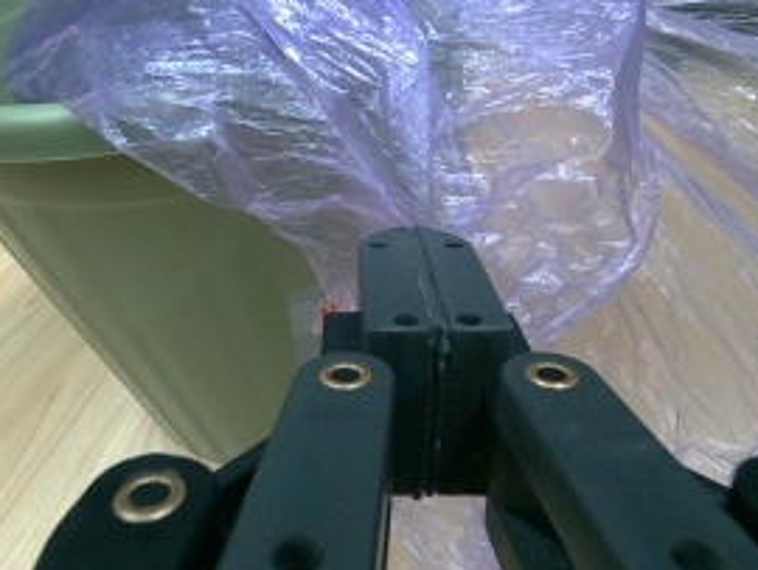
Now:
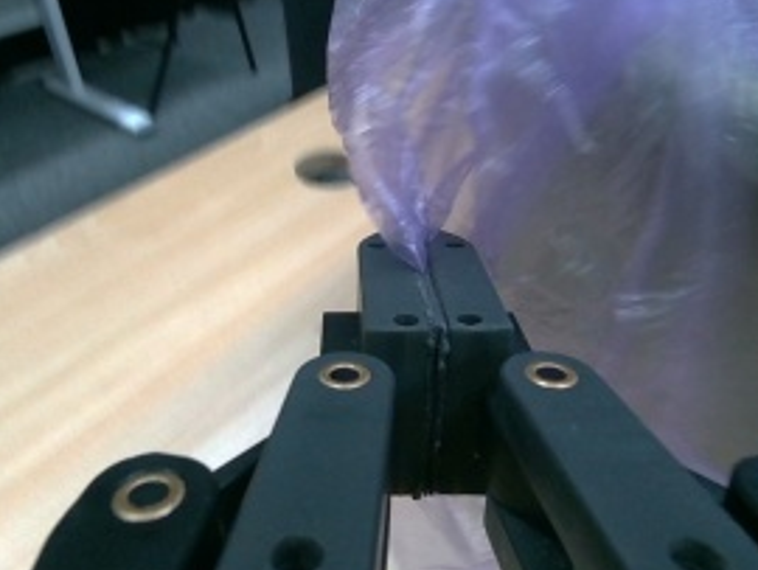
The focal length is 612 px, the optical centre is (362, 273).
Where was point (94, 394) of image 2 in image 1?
out of view
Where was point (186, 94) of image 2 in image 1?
hidden
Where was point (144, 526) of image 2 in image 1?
on the gripper
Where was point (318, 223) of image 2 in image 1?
hidden
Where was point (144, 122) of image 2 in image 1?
out of view
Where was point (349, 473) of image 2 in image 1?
on the gripper
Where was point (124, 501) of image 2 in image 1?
on the gripper
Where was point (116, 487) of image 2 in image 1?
on the gripper
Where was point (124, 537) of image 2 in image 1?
on the gripper
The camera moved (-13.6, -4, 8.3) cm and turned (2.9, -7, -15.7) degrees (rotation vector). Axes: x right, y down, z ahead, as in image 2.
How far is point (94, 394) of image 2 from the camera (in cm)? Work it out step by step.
In image 1: out of view, so can't triangulate
Estimated depth ≈ 28.1 cm
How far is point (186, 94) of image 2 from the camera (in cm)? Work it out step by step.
In image 1: hidden, so can't triangulate
Estimated depth ≈ 192.1 cm
